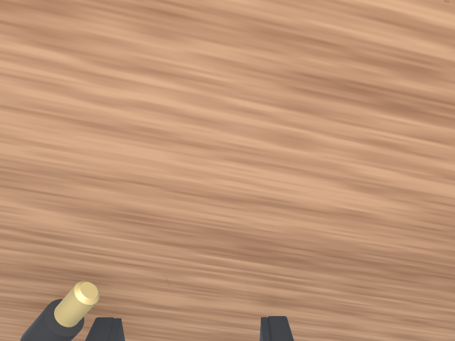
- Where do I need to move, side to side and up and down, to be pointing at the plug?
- 3.6 cm left; 1.4 cm up
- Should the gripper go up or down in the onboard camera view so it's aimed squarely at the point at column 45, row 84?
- Up
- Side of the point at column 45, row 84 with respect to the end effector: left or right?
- Left
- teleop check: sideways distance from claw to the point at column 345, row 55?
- 3.9 cm right
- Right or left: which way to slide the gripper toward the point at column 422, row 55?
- Right
